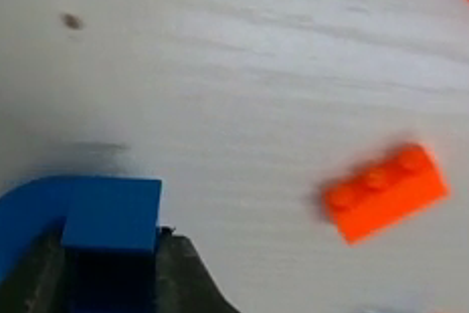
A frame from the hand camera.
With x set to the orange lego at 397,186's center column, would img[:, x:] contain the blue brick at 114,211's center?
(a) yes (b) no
b
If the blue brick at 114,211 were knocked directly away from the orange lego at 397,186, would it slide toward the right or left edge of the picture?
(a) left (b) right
a
